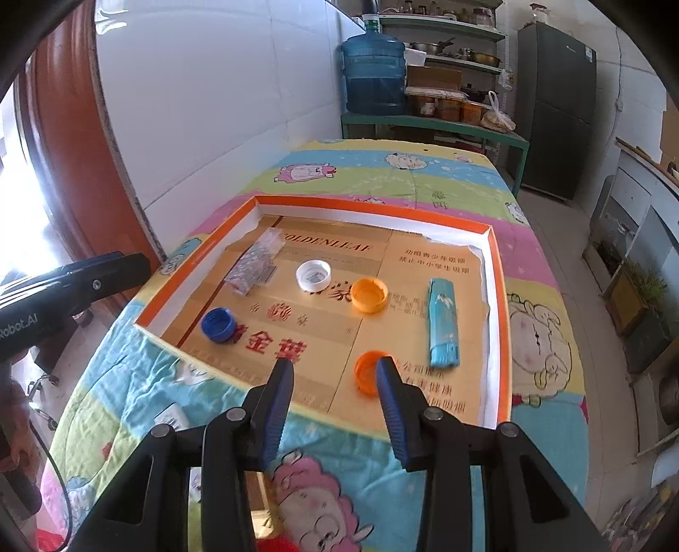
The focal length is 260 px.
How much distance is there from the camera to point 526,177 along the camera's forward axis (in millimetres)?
1485

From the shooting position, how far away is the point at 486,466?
6.1cm

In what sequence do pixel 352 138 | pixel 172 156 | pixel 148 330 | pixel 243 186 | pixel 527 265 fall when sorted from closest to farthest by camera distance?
pixel 148 330 → pixel 527 265 → pixel 172 156 → pixel 243 186 → pixel 352 138

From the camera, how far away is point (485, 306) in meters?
0.206

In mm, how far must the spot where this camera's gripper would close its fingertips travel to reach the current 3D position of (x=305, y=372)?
63

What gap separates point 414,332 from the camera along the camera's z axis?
0.198 metres

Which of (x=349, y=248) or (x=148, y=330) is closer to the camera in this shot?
(x=148, y=330)

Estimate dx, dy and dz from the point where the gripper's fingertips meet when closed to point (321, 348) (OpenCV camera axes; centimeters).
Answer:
(-1.2, 0.3, 6.7)

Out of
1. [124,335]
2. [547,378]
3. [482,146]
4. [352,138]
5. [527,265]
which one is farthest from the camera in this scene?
[482,146]

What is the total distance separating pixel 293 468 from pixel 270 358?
0.086 m

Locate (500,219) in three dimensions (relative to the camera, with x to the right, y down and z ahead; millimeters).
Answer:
(236, -111, 311)

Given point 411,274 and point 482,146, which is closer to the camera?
point 411,274

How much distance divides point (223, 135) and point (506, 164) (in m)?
2.420

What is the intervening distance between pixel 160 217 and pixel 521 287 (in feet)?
1.490

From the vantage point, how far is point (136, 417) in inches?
6.16

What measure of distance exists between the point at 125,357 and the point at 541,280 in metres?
0.459

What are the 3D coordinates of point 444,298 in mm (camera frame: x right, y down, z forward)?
(89, 1, 202)

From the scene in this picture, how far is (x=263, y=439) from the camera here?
0.069 m

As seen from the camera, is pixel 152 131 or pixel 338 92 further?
pixel 338 92

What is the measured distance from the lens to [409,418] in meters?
0.077

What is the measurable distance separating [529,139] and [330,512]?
2.230m

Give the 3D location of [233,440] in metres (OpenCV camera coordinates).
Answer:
(-0.031, 0.043, 0.065)

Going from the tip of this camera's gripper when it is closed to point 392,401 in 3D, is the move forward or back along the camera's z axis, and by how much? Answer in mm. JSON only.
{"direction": "back", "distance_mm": 40}

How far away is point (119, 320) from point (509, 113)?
2.523 metres

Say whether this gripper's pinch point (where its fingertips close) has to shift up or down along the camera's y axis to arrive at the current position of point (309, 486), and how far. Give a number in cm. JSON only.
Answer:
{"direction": "down", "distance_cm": 8.0}

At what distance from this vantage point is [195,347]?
20.3cm

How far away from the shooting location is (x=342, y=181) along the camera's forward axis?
40.8cm
